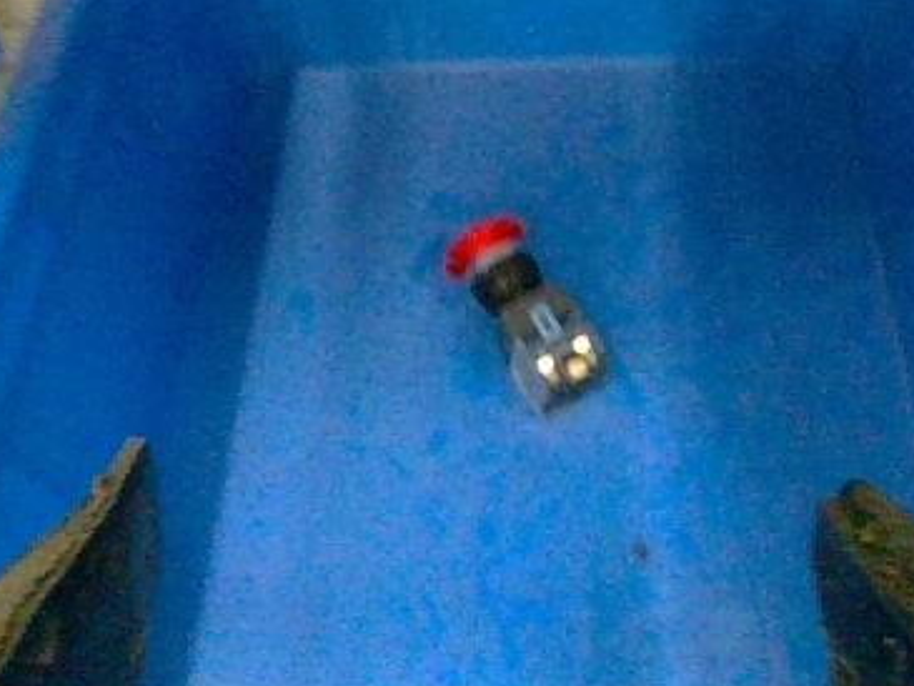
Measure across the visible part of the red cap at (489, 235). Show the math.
True span ≈ 3.6 cm
Endpoints: (447, 263), (519, 217)
Span in pixels = √((519 − 447)² + (263 − 217)²) = 85 px
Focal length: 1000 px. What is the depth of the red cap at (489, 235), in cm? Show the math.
Depth = focal length × true span / span in pixels = 1000 × 3.6 / 85 = 42.4 cm
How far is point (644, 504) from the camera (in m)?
0.382
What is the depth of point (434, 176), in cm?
49.3
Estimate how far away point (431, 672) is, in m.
0.357
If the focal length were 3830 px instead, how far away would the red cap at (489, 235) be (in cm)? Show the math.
Depth = focal length × true span / span in pixels = 3830 × 3.6 / 85 = 162.2 cm
